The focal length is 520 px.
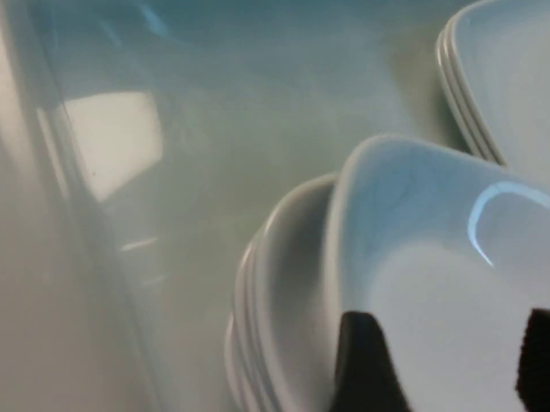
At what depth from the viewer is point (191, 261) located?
9.49 inches

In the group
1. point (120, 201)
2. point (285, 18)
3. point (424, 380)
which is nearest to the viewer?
point (424, 380)

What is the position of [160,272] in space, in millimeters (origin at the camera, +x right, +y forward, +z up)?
(-52, 235, -30)

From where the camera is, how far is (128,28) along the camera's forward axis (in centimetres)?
28.8

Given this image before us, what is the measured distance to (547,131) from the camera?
30.4 centimetres

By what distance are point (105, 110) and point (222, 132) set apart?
60 millimetres

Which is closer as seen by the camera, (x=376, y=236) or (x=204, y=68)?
(x=376, y=236)

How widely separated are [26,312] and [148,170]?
0.277 feet

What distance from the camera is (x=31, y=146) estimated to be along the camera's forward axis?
244mm

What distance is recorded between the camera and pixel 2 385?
0.201m

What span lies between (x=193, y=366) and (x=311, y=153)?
0.423 ft

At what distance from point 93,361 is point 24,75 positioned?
0.146 metres

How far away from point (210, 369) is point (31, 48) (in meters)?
0.184

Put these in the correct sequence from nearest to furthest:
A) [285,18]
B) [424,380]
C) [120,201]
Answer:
[424,380] → [120,201] → [285,18]

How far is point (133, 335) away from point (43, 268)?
0.049m

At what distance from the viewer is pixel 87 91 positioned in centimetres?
26.5

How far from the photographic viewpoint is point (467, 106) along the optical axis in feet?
0.921

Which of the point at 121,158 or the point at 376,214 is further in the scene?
the point at 121,158

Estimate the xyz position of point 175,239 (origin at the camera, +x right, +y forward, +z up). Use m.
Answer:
(-0.047, 0.243, -0.016)

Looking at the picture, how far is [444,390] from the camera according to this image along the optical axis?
17.9cm

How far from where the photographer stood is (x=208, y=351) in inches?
8.92

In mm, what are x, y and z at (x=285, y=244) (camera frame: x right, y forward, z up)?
(3, 180, -13)

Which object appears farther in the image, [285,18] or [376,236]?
[285,18]
